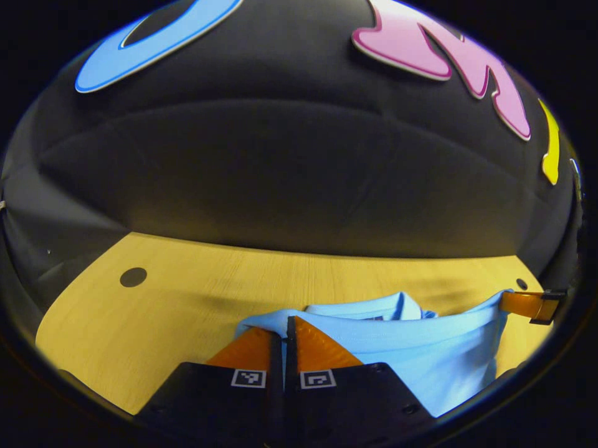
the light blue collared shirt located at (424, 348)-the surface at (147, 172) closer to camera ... the light blue collared shirt located at (424, 348)
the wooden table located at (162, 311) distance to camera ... 0.195 metres
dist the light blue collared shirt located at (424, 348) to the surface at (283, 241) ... 0.270 metres
